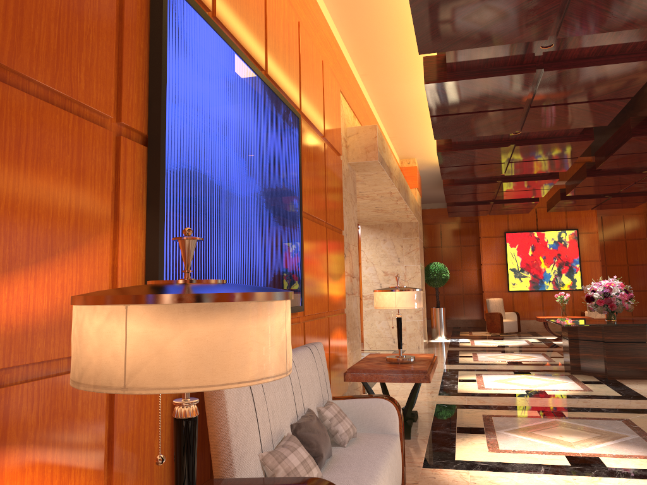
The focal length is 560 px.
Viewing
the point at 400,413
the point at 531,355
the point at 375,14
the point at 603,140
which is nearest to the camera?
the point at 400,413

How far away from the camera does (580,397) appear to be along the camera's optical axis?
6394 mm

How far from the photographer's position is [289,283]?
12.2 feet

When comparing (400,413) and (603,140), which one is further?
(603,140)

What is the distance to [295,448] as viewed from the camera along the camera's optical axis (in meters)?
2.44

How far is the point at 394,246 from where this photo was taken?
1238 cm

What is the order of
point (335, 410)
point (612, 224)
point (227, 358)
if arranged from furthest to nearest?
point (612, 224)
point (335, 410)
point (227, 358)

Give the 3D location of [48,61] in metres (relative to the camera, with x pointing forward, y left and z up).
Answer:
(1.67, 0.82, 0.47)

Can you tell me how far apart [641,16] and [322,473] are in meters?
3.99

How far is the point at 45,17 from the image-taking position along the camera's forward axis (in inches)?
65.4

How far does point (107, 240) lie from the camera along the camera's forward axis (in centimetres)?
190

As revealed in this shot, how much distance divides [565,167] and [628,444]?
19.8 ft

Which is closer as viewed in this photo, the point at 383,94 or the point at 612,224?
the point at 383,94

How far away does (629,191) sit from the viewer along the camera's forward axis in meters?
12.1

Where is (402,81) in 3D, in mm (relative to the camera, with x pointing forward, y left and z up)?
(7873, -1115, 1955)

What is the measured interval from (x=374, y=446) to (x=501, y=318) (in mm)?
12771

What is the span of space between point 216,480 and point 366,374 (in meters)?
2.72

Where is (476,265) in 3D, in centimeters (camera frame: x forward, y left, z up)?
(1856, -508, -151)

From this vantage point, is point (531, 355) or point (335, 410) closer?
point (335, 410)

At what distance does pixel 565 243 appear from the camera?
15.9 m

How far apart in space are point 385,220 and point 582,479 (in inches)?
328

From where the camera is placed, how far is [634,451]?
14.0 ft

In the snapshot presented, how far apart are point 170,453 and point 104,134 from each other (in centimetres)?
127
